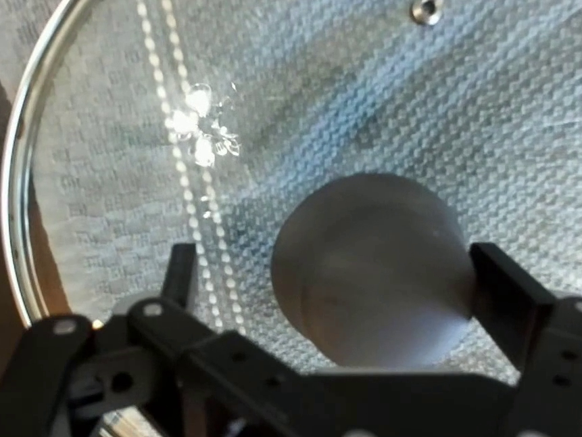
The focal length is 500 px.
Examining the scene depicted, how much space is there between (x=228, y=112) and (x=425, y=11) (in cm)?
7.4

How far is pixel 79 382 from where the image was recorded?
97 millimetres

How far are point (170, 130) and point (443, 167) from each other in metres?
0.10

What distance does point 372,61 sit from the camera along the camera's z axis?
0.17 metres

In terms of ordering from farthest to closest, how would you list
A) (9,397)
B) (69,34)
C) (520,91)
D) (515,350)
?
(520,91) → (69,34) → (515,350) → (9,397)

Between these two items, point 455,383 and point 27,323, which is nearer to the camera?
point 455,383

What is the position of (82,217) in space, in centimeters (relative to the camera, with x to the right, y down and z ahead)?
(-7.8, 0.0, 17.9)

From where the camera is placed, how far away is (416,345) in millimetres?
146

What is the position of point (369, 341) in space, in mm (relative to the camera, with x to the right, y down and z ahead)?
(22, 35, 145)

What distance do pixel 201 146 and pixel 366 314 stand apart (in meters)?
0.08

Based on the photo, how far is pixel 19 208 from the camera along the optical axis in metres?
0.18

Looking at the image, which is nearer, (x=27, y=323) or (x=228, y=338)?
(x=228, y=338)

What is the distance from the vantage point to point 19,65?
163 mm

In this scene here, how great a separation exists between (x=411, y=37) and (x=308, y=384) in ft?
0.43

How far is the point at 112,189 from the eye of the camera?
17.8cm

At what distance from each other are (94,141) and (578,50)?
0.17 metres

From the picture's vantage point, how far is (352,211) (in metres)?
0.15

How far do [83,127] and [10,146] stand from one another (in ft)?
0.09

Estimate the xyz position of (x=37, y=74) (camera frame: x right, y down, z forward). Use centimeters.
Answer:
(-8.7, -5.0, 16.3)

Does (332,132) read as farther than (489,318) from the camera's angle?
Yes

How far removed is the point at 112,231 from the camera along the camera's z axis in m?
0.18

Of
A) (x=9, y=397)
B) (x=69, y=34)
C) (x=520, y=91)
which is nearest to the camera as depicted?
(x=9, y=397)

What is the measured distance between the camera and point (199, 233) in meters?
0.19
